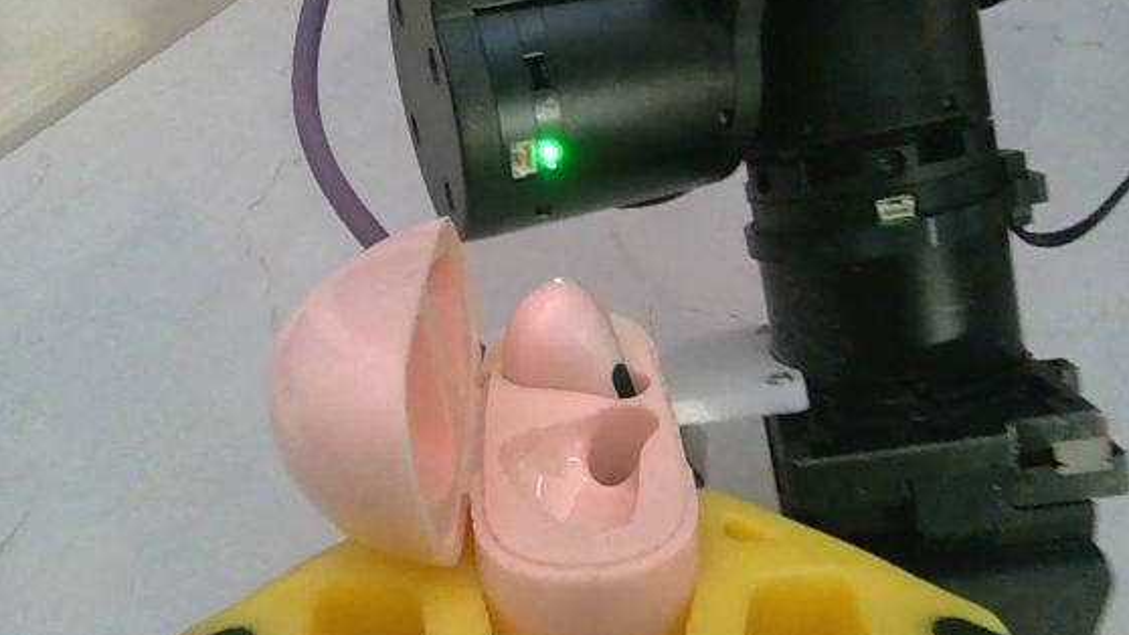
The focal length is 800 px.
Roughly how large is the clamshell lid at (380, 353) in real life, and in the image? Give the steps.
Physical size ~ 2.9 cm
Opposite edges: (362, 541), (392, 237)
Size in pixels = sqrt((392 - 362)**2 + (541 - 237)**2) = 305 px
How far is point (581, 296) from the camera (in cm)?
9.1
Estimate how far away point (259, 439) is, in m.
0.323
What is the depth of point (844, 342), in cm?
17.1
